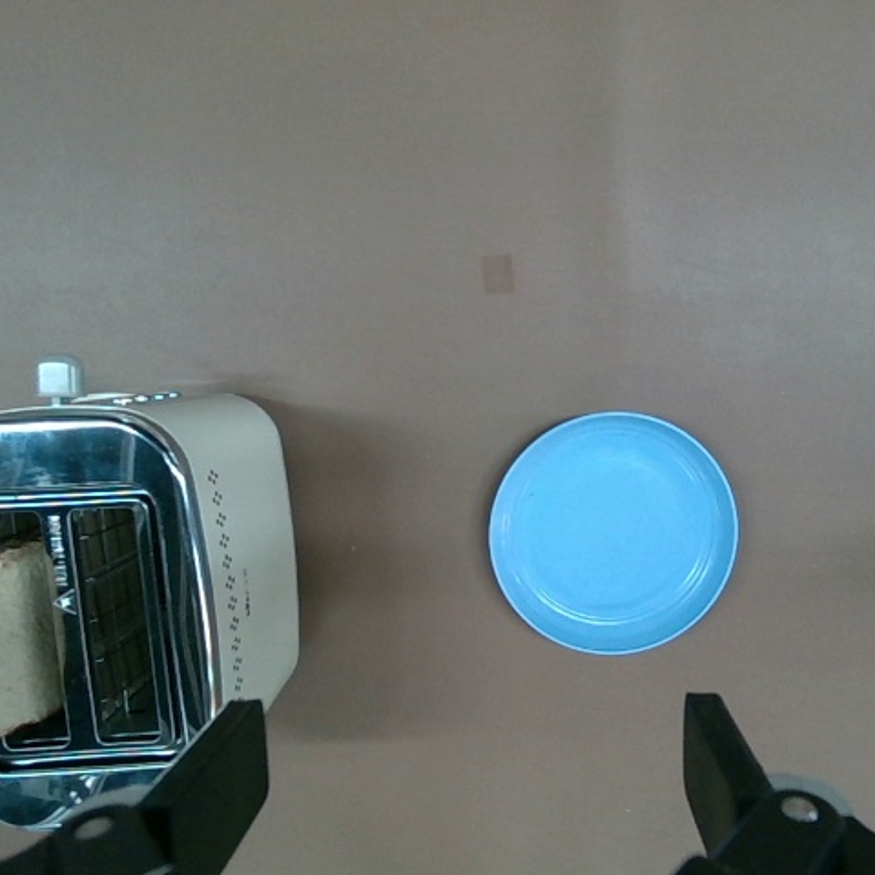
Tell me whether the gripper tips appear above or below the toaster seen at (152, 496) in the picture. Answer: Below.
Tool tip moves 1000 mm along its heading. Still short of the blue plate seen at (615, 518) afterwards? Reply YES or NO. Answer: NO.
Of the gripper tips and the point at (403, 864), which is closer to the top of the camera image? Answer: The gripper tips.
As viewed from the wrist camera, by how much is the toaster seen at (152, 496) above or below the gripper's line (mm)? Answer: 14 mm up.
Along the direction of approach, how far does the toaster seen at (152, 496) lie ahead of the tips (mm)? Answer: 224 mm.
